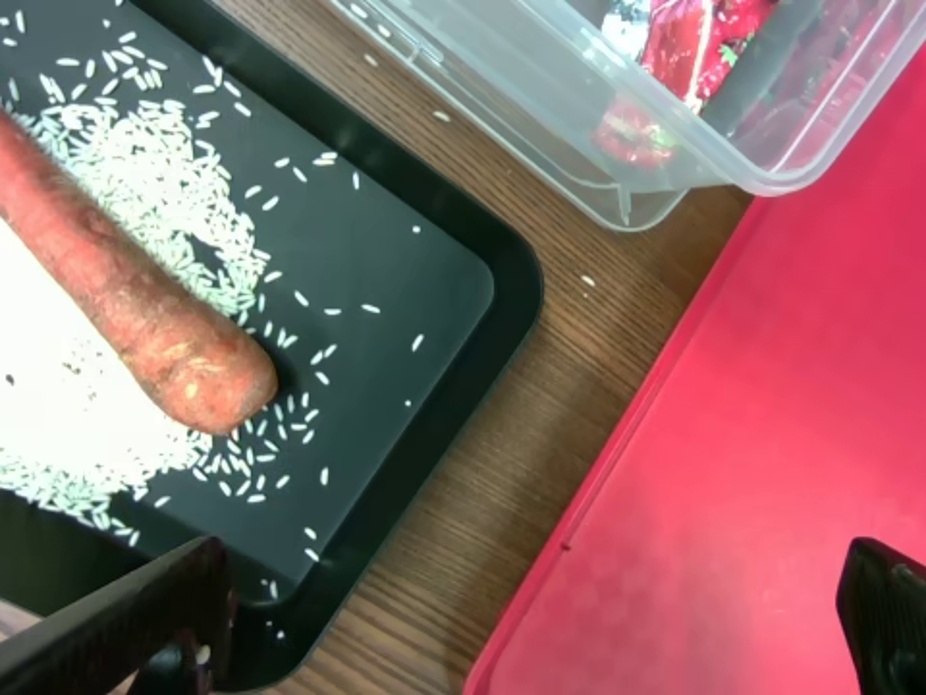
Prompt: How much farther forward along the gripper's pointing direction is the orange carrot at [116, 290] than the fingertips, in metres? Answer in JSON.
Response: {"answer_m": 0.111}

Prompt: Is the orange carrot at [116, 290] left or right of the robot hand? Answer in JSON.
Response: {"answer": "left"}

Prompt: What vertical jog, in the gripper frame, puts the fingertips in line with the orange carrot at [116, 290], in metres? Answer in JSON. Use signs: + is up.
Response: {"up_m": 0.004}

